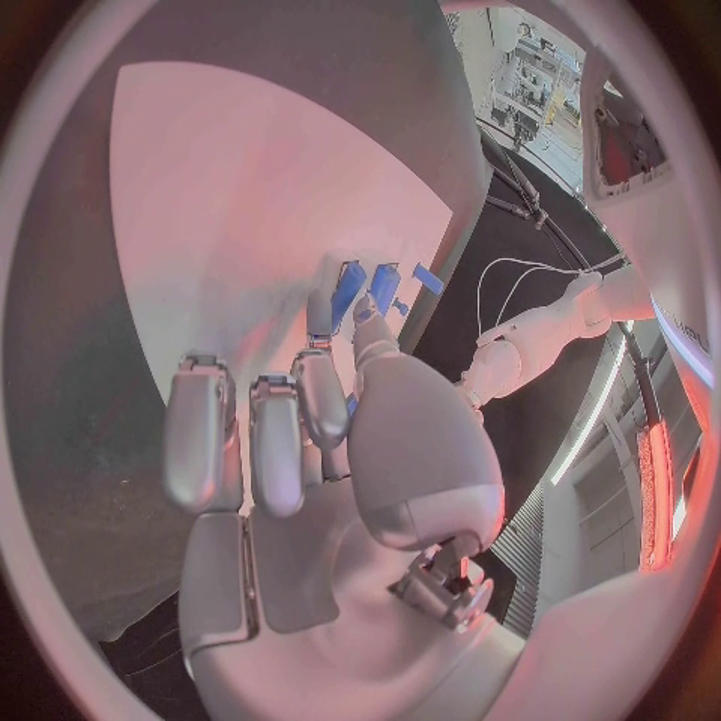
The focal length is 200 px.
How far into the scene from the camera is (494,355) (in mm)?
323

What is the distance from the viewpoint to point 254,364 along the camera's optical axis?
127mm

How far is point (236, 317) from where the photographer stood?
9.7 centimetres

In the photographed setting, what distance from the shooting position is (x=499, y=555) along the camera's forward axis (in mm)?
797

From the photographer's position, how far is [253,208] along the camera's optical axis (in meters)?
0.073

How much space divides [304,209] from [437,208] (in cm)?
21.8

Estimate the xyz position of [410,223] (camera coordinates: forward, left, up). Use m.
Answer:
(0.193, -0.061, 0.117)

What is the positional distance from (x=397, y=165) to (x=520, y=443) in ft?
3.733

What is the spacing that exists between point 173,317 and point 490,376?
42.3 cm

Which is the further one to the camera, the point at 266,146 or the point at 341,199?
the point at 341,199

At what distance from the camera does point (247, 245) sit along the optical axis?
0.081 m

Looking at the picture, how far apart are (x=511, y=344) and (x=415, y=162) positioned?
32.3 centimetres

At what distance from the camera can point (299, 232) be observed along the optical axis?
0.331 ft

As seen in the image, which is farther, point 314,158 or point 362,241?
point 362,241

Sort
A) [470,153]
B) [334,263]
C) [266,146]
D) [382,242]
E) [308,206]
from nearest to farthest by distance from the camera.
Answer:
[266,146] < [308,206] < [334,263] < [382,242] < [470,153]

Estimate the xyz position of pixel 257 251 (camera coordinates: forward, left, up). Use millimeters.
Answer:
(87, 47, 43)

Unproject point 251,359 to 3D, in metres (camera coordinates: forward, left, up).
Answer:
(0.122, 0.066, 0.000)

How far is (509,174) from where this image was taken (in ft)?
1.455

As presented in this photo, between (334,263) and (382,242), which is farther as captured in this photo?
(382,242)

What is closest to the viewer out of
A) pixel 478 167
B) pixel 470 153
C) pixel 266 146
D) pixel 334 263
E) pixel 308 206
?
pixel 266 146

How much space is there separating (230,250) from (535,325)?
0.469 m

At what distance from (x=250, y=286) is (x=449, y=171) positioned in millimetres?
266

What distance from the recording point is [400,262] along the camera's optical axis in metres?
0.220
